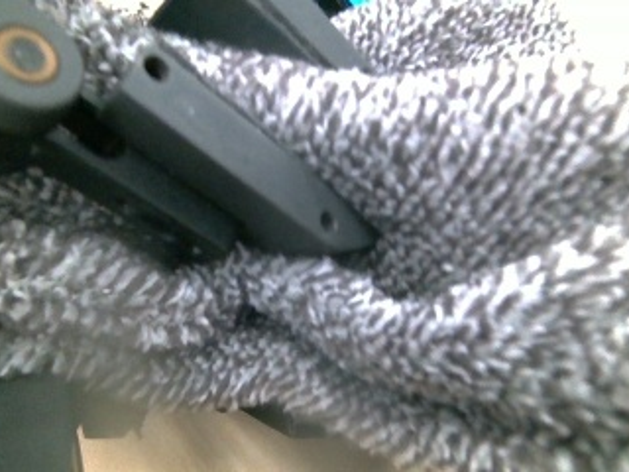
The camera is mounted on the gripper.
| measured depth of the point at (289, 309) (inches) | 2.2 |
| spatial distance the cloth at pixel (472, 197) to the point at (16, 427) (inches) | 2.3 |
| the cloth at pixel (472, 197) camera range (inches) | 2.0 |
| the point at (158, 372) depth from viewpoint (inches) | 2.3 |
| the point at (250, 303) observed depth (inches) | 2.4 |
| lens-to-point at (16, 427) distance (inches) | 1.8 |
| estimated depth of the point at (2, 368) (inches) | 2.0 |
